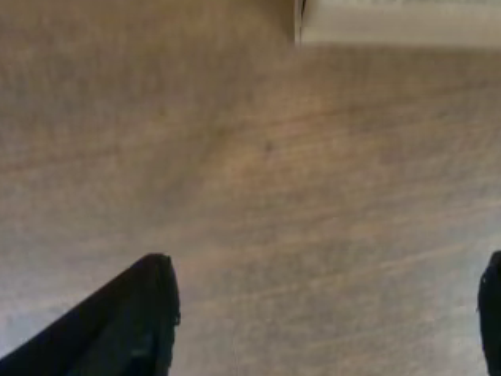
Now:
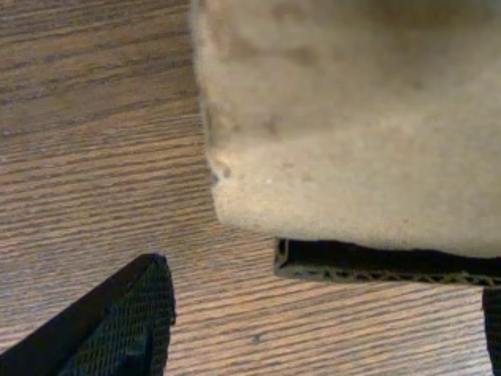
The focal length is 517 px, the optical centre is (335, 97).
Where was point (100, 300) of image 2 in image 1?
on the gripper
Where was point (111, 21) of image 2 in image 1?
out of view
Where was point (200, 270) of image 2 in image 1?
[213, 81]
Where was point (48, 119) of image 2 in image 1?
out of view
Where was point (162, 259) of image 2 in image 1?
on the gripper
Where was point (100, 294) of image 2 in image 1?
on the gripper
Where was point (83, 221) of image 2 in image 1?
[96, 31]
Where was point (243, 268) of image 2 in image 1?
[255, 80]
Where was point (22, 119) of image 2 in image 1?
out of view
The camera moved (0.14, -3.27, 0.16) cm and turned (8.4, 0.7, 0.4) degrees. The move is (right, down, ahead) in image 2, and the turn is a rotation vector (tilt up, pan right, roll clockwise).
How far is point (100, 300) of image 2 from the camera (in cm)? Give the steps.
Match in image 1: it moves with the camera, so can't triangulate
Depth: about 7.2 cm
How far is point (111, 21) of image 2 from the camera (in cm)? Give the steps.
Match in image 1: out of view, so can't triangulate
Depth: about 16.3 cm
